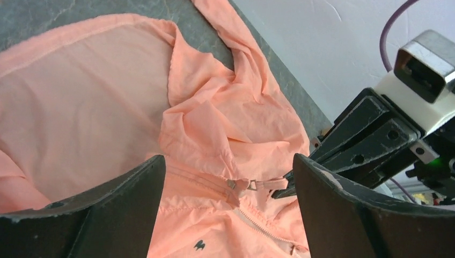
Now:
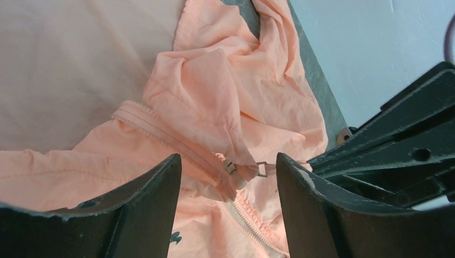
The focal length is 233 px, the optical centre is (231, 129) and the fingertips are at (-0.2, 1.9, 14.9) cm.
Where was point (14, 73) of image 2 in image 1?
[68, 152]
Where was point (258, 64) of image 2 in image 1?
[237, 93]
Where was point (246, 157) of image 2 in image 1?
[237, 177]
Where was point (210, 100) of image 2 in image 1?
[207, 140]
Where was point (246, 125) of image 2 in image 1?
[237, 145]
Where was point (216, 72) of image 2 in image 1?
[207, 119]
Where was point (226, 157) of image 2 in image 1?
[226, 177]
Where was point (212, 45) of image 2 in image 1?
[198, 90]
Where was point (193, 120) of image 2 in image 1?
[199, 157]
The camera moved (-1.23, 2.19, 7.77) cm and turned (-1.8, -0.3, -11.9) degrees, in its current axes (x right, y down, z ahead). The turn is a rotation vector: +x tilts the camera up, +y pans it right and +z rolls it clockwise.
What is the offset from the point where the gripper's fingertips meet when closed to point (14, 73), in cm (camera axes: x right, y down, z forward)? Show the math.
In image 1: (68, 152)
Lens distortion: small
Without the rotation = (68, 152) rotated by (1.8, 0.3, 11.9) degrees = (69, 111)
Shift in x = 69 - 14 = 55 px
Pixels from centre = 69 - 231 = -162 px
Depth = (focal length * move right - pixels from centre * move ahead) / shift = (233 * (-1.23) - (-162) * 7.77) / 55 = (-286.59 - (-1258.74)) / 55 = 972.15 / 55 = 17.7 cm
Right of the camera ~ -16.7 cm
Down from the camera ~ -4.3 cm
From the fingertips = (right, down, depth) - fingertips = (-16.7, -4.3, 17.7) - (-0.2, 1.9, 14.9) = (-16.5, -6.2, 2.8) cm
Between the fingers? no
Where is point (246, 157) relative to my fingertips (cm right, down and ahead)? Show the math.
In image 1: (237, 177)
Lens distortion: small
Without the rotation = (237, 177) rotated by (1.8, 0.3, 11.9) degrees = (229, 170)
Shift in x = 229 - 246 = -17 px
Pixels from centre = 229 - 231 = -2 px
Depth = (focal length * move right - pixels from centre * move ahead) / shift = (233 * (-1.23) - (-2) * 7.77) / (-17) = (-286.59 - (-15.54)) / (-17) = -271.05 / (-17) = 15.9 cm
Right of the camera = (x - centre x) * depth / focal length = (246 - 231) * 15.9 / 233 = 1.0 cm
Down from the camera = (y - centre y) * depth / focal length = (157 - 129) * 15.9 / 233 = 1.9 cm
From the fingertips = (right, down, depth) - fingertips = (1.0, 1.9, 15.9) - (-0.2, 1.9, 14.9) = (1.2, 0.0, 1.0) cm
Between the fingers? maybe
